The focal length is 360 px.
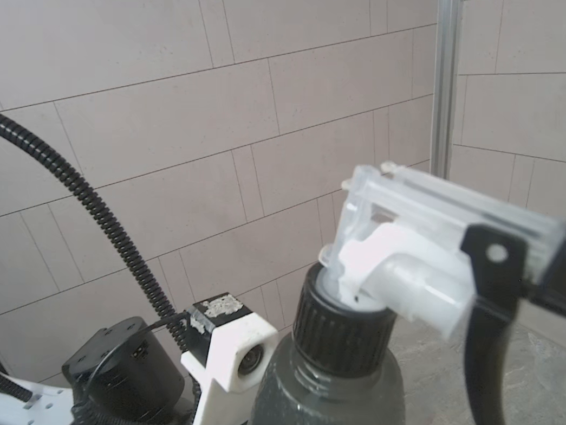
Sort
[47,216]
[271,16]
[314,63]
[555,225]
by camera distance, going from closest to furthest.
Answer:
[555,225] < [47,216] < [271,16] < [314,63]

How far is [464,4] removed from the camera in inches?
28.78

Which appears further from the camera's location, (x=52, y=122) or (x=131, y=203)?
(x=131, y=203)

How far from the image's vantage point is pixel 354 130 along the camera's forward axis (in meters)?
0.75

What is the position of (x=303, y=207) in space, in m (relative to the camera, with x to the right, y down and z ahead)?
(0.040, -0.003, 0.742)

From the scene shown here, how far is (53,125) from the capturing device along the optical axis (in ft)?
1.74

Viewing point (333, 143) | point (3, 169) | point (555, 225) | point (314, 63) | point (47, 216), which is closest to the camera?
point (555, 225)

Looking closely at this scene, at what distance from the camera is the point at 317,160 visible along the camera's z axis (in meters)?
0.73

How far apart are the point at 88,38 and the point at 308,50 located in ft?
1.12

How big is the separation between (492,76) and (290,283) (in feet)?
1.76

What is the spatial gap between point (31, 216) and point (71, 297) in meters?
0.13

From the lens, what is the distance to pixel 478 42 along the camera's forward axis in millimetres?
721

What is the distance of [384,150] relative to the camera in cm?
79.7

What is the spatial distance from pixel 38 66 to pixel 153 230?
25.5 centimetres

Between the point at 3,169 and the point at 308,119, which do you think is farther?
the point at 308,119

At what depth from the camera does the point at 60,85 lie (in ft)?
1.72

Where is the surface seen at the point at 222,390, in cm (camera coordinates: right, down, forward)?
(-3.3, 9.1, 18.9)

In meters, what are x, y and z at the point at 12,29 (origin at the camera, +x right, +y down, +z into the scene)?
(-0.336, -0.207, 0.490)

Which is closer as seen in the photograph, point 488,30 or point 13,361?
point 13,361

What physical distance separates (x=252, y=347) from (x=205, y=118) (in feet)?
1.63

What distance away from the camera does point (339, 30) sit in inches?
26.99

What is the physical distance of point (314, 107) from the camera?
70.2cm

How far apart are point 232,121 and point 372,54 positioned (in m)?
0.30
